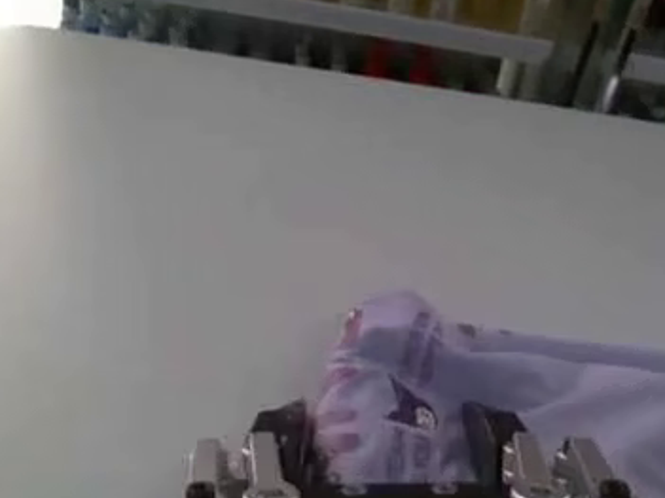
> I need the depth offset of the spot at pixel (99, 17) relative to the spot at pixel (523, 192), please.
[A] 37.7 cm [B] 132.9 cm [C] 70.8 cm [D] 249.6 cm
C
> Does the camera see the spot at pixel (658, 389) from a shorter distance than the spot at pixel (268, 213)?
[A] No [B] Yes
B
> I want to know how far the spot at pixel (326, 317) is from the camera.
[A] 27.1 cm [B] 45.6 cm
A
> What's the z-distance of the spot at pixel (241, 345) from the camera?
[A] 25.0 cm [B] 101.4 cm [C] 50.4 cm [D] 203.9 cm
A
